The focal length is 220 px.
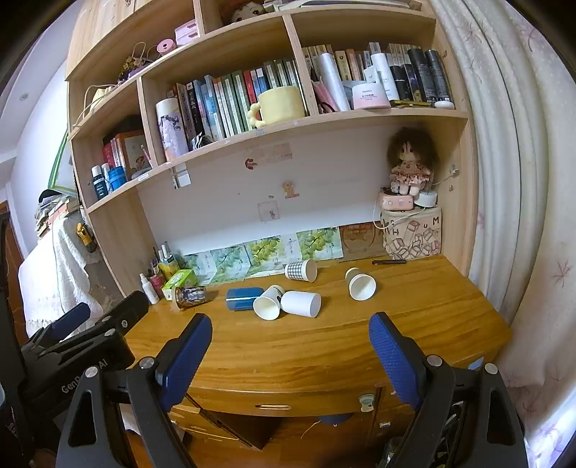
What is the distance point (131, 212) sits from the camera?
2.344ft

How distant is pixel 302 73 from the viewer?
1.091ft

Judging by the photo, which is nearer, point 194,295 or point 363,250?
point 194,295

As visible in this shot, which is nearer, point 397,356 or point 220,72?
point 397,356

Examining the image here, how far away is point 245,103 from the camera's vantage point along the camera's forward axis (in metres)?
0.477

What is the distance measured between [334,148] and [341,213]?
0.731ft

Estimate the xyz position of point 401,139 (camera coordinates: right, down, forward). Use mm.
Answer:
(337, -353, 565)

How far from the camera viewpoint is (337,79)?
14.51 inches

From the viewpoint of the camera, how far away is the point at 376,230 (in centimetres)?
76.5

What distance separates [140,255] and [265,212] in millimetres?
538

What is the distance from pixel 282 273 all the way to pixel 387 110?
1.931 feet

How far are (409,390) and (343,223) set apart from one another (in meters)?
0.731

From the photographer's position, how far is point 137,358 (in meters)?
0.480

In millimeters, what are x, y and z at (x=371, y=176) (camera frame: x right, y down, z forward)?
(266, -258, 684)

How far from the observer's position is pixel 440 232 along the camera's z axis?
1.959 ft

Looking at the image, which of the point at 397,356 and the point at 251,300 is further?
the point at 251,300

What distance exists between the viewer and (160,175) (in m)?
0.723
